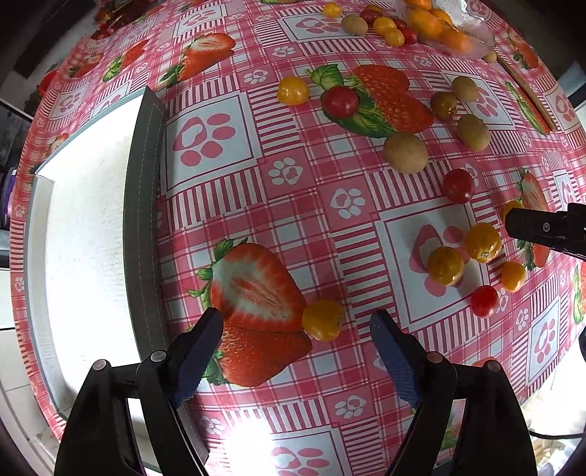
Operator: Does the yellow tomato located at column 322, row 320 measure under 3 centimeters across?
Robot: yes
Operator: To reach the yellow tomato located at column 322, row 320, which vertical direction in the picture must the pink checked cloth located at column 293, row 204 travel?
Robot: down
